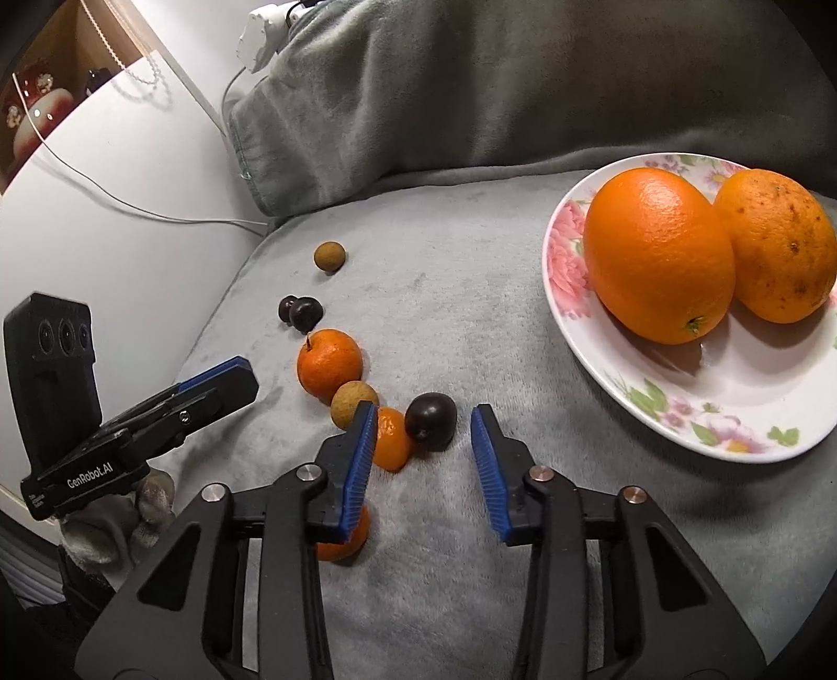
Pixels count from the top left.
Question: In the picture, would the plate @ (587, 333) be moved right or left to get to the dark plum?
Answer: left

Question: Is the dark plum narrower than 4 centimeters or not? (Y/N)
Answer: Y

